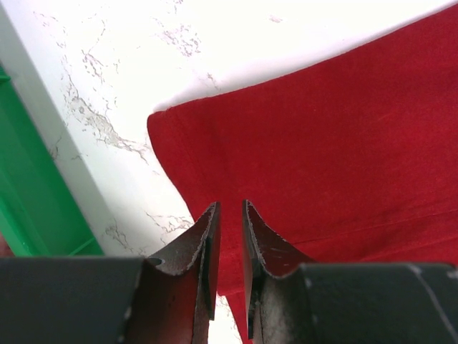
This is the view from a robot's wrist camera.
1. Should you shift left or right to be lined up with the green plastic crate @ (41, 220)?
From what I can see, left.
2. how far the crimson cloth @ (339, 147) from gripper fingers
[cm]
My estimate: 8 cm.
